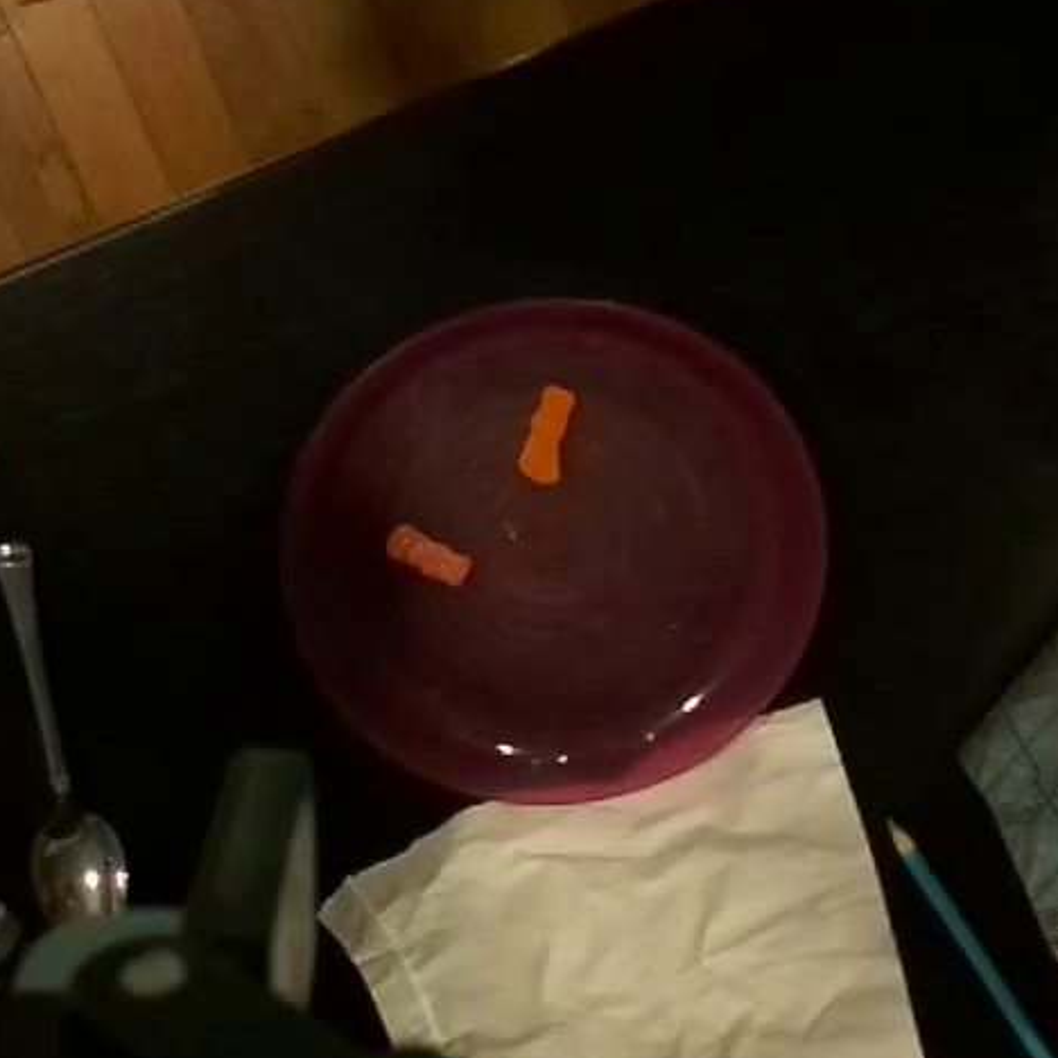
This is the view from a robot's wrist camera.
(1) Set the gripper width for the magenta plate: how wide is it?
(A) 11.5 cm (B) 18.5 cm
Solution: (B)
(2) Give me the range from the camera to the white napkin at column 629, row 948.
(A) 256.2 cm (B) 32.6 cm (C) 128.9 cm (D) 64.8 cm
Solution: (D)
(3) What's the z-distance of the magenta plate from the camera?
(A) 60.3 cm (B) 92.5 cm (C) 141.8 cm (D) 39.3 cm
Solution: (A)
